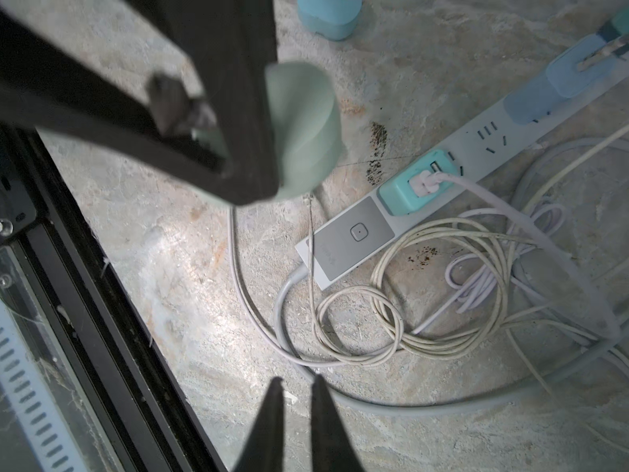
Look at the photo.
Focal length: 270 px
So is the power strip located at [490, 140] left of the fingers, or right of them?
right
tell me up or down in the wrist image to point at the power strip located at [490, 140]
up
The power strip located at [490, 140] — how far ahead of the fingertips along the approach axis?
around 17.4 cm
